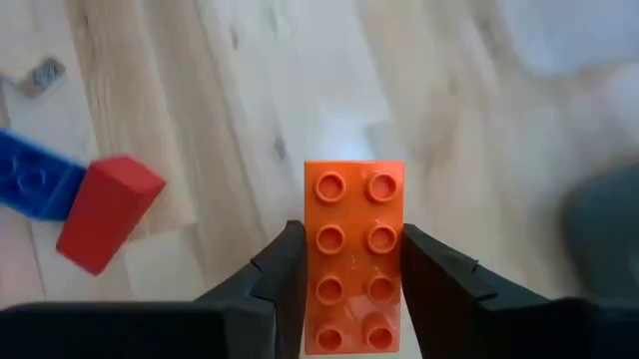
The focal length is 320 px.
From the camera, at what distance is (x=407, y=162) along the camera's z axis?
201 mm

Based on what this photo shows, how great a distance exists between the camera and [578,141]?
21.1 cm

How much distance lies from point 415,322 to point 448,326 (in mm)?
20

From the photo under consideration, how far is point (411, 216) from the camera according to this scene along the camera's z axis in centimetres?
19.6

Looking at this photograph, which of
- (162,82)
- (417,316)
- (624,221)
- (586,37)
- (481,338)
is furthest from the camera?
(586,37)

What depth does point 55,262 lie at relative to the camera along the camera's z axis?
17.8cm

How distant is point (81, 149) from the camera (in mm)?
188

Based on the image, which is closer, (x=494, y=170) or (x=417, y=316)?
(x=417, y=316)

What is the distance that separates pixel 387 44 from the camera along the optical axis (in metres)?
0.210

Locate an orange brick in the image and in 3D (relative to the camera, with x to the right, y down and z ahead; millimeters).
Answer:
[354, 253], at (9, 22, 101)

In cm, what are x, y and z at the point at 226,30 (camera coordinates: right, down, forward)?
(-6.3, -9.6, 20.4)

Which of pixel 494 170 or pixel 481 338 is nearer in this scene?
pixel 481 338

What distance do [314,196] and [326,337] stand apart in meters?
0.044

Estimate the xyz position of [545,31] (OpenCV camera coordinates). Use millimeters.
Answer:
(148, -103, 219)

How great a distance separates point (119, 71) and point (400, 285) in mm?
202

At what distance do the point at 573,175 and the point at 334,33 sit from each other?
0.582 ft

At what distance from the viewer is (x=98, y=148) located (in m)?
0.189

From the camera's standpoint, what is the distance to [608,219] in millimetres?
169
